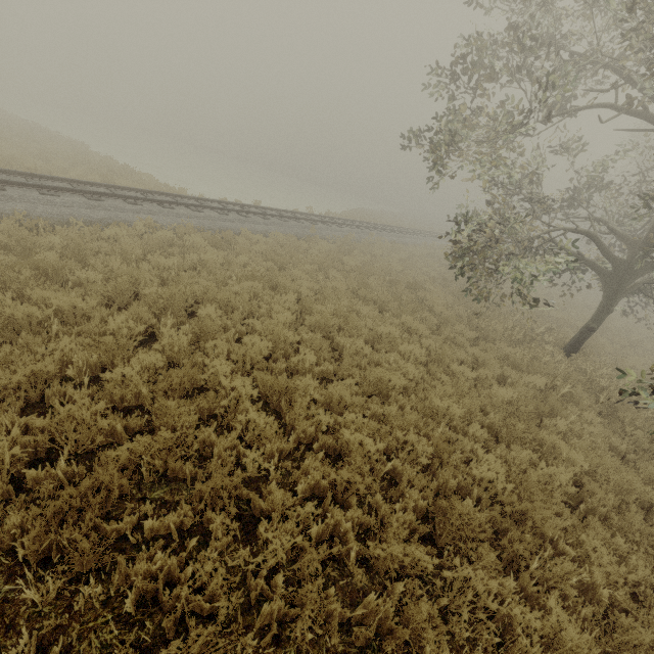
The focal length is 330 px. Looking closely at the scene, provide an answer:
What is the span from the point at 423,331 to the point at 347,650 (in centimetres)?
721

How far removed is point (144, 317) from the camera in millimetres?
6023

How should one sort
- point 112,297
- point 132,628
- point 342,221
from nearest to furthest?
point 132,628 < point 112,297 < point 342,221

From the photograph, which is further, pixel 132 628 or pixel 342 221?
pixel 342 221

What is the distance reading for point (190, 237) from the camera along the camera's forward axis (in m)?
10.7

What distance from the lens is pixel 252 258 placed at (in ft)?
37.4

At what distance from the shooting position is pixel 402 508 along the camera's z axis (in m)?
4.27

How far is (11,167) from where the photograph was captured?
44.5ft

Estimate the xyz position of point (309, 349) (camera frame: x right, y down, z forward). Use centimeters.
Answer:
(-35, 45, 645)

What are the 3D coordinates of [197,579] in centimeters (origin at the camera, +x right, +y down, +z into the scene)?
(-118, 231, 298)

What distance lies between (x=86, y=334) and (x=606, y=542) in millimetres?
8734

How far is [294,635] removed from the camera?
9.71 feet

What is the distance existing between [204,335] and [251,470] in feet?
10.2

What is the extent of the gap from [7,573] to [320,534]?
2836 mm

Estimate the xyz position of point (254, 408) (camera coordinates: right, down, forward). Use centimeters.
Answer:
(-106, 119, 481)

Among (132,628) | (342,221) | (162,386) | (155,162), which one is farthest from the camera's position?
(155,162)

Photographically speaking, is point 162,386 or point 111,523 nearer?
point 111,523

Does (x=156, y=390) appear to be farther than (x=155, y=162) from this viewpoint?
No

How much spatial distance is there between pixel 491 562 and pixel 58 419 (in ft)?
17.4

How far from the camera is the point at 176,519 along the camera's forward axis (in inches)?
133

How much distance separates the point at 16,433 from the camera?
3391mm

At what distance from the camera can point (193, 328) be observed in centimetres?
650
